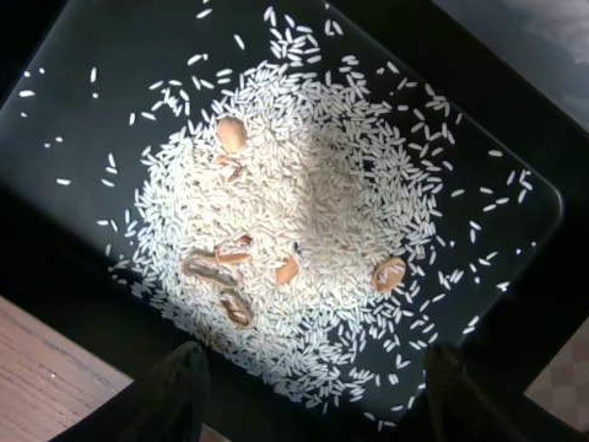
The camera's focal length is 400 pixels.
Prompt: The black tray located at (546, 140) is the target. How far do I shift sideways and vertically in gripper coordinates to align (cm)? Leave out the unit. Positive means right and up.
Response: [10.1, 2.8]

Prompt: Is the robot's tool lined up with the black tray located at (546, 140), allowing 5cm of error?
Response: no

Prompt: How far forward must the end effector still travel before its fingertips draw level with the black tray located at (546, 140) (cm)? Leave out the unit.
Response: 9.9

